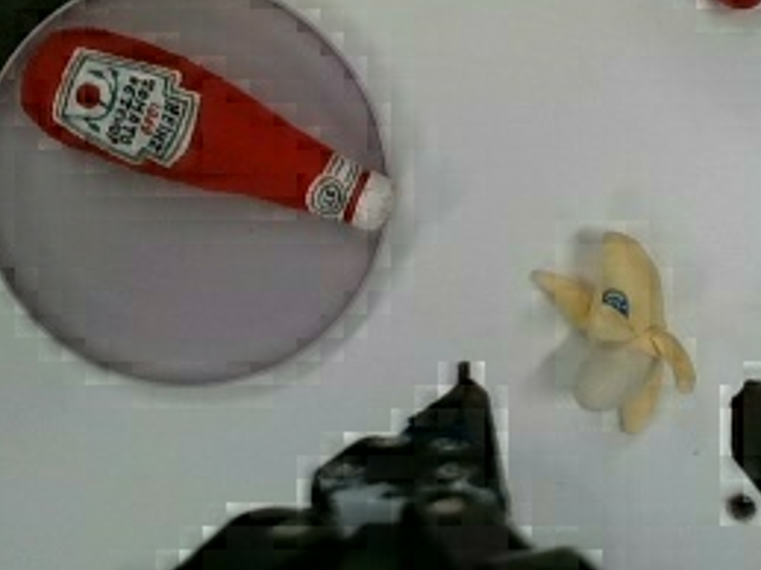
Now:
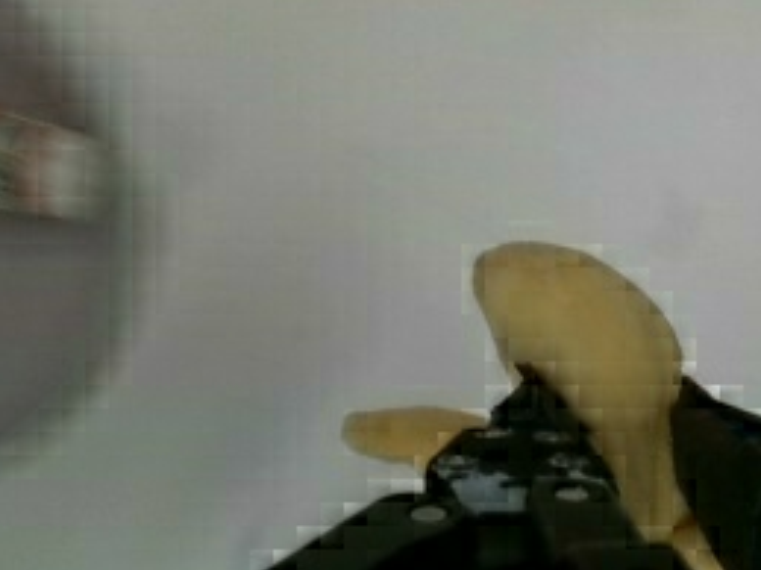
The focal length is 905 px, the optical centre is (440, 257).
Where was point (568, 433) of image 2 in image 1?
on the gripper
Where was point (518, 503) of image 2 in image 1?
on the gripper
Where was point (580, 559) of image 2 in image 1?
on the gripper
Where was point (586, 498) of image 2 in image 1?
on the gripper
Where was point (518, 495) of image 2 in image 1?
on the gripper
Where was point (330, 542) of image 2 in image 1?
on the gripper
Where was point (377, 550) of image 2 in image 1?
on the gripper
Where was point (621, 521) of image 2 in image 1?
on the gripper
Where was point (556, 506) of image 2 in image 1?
on the gripper
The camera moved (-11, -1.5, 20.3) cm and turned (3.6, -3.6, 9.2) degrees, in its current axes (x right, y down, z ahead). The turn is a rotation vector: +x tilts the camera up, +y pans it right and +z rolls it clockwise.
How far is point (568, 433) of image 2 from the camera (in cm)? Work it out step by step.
Same point in image 1: it moves with the camera, so can't triangulate
Depth ≈ 13.9 cm
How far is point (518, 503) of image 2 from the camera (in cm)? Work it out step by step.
Same point in image 1: it moves with the camera, so can't triangulate
Depth ≈ 11.2 cm
